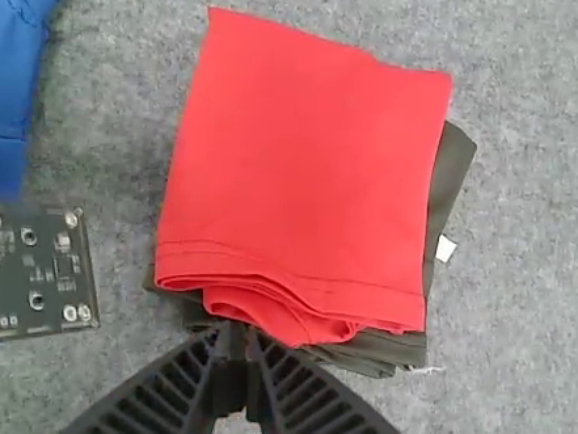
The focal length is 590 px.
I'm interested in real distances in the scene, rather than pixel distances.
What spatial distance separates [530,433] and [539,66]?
10.56 inches

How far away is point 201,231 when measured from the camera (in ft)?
0.934

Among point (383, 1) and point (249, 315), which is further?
point (383, 1)

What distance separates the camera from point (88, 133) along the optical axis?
12.23 inches

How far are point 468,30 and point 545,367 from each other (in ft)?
0.803

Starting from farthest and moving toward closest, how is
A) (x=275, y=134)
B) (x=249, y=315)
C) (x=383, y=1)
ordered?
(x=383, y=1) → (x=275, y=134) → (x=249, y=315)

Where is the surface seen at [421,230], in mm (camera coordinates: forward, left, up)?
(321, -72, -7)

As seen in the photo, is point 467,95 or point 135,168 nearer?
point 135,168

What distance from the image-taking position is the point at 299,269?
0.294 meters

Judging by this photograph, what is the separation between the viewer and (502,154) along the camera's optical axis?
1.401ft

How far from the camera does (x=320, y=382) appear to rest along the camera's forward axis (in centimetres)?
11.1

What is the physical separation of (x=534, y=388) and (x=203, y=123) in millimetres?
286

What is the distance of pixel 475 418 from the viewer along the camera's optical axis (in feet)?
1.246

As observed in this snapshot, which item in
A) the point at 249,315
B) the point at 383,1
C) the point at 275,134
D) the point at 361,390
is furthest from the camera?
the point at 383,1

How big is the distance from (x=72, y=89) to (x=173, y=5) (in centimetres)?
7.8

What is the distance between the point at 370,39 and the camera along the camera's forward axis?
1.298 ft

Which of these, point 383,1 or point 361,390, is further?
point 383,1

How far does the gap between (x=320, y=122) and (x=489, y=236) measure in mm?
163

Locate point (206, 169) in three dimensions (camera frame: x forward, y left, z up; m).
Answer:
(0.298, 0.042, 0.024)

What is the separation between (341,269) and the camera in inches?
11.75

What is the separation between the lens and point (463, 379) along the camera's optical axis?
0.381 meters

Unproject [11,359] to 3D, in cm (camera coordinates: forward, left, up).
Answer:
(27.8, 13.2, -6.8)

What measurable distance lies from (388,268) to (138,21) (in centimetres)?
19.2
